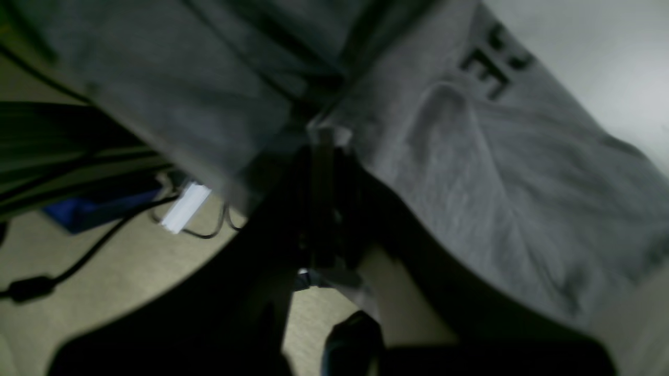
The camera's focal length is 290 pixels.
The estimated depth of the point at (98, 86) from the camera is nineteen centimetres.
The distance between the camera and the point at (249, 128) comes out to nineteen centimetres.
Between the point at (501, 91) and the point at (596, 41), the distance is seven centimetres.
